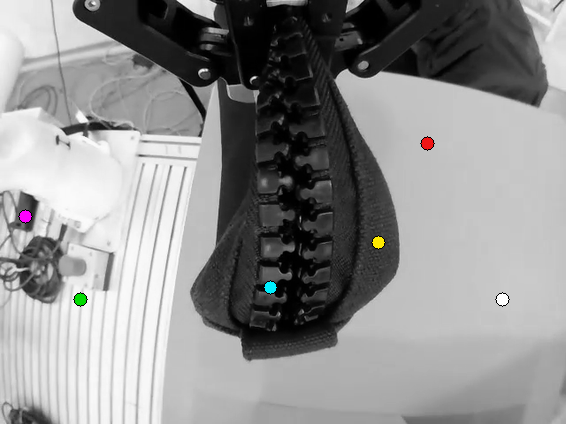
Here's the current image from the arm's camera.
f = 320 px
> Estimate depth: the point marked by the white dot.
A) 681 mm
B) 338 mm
B
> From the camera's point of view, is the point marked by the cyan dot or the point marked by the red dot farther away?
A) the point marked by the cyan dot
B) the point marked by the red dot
B
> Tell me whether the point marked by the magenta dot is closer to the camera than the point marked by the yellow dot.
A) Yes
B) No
B
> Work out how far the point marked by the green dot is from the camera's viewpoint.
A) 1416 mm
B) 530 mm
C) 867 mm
B
